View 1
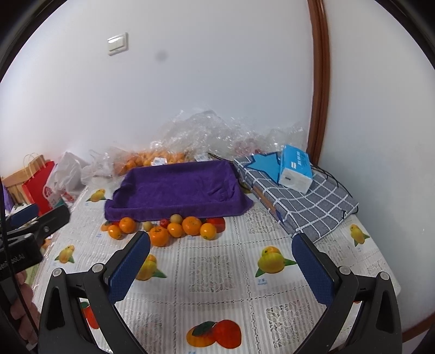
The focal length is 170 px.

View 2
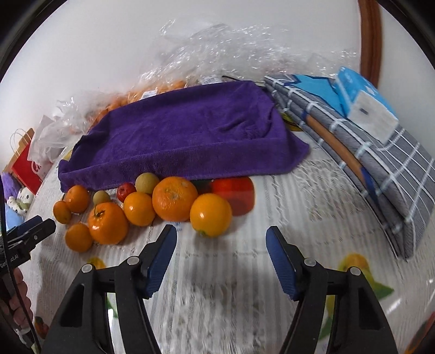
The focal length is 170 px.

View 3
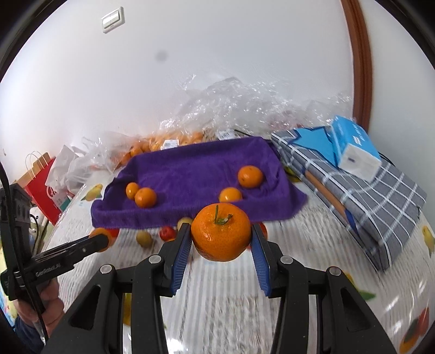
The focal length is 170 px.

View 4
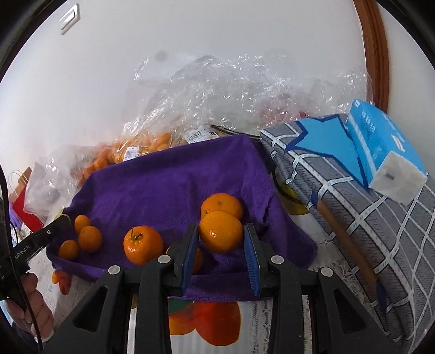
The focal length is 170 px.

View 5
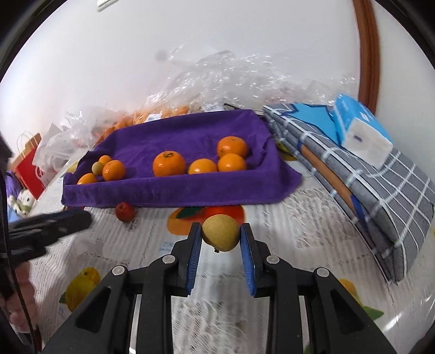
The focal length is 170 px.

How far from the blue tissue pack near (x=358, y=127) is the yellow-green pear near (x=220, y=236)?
9.1 in
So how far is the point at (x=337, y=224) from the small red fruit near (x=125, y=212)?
9.2 in
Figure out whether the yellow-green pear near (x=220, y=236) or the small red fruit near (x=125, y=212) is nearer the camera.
The yellow-green pear
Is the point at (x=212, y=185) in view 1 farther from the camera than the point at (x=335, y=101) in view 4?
Yes
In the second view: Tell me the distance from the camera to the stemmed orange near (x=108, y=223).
4.7 in
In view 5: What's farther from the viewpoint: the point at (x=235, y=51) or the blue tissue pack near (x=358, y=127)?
The point at (x=235, y=51)
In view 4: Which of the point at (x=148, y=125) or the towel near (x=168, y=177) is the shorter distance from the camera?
The towel near (x=168, y=177)
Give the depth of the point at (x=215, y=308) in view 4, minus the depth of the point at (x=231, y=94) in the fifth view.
-9.5 in
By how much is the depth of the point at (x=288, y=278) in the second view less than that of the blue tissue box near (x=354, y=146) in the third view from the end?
5.5 in
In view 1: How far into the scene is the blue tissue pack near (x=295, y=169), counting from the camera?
15.8 in
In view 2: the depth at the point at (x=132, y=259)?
2.8 in
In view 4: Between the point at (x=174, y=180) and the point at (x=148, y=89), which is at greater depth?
The point at (x=148, y=89)
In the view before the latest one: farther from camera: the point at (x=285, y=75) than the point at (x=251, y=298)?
Yes
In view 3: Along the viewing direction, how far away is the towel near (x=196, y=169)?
14.1 in
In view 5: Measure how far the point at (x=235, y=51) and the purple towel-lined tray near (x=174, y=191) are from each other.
16.1 in
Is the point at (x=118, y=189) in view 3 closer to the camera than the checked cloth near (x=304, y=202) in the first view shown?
Yes
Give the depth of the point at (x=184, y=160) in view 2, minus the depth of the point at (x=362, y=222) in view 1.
-10.9 in
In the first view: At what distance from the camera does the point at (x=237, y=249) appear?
12.3 in
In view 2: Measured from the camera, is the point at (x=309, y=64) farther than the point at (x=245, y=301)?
Yes
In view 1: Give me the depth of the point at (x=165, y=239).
12.1 in
